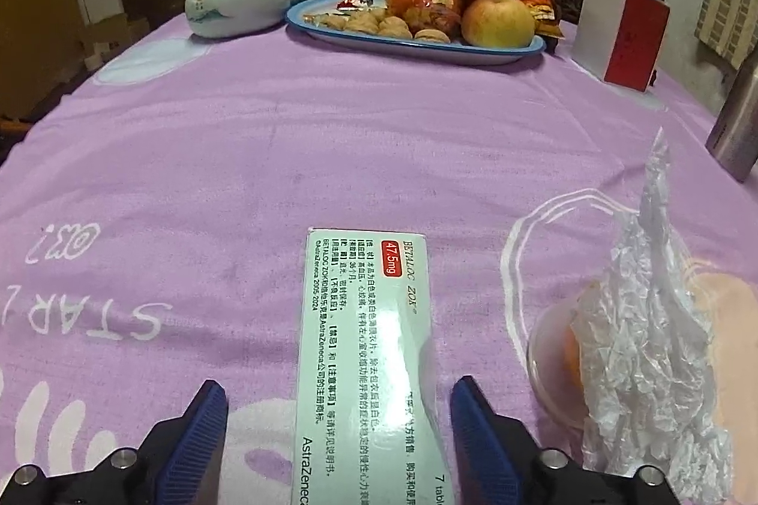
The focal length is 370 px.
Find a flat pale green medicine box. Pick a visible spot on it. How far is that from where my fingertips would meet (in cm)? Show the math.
Where the fingertips would meet: pixel (338, 385), depth ≈ 13.1 cm
Flat pale green medicine box: pixel (371, 379), depth ≈ 12.3 cm
Ahead = object depth − fingertip depth = 12.3 − 13.1 = -0.8 cm
Right of the fingertips ≈ 1.1 cm
Down from the fingertips ≈ -0.4 cm
Total distance = √(ahead² + right² + down²) = √((-0.8)² + 1.1² + (-0.4)²) = 1.4 cm
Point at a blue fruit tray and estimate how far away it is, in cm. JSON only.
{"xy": [416, 34], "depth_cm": 28.6}
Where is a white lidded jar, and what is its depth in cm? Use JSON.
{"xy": [236, 4], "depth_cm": 32.0}
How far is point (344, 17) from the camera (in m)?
0.32
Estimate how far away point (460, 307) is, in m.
0.14
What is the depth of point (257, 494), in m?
0.10
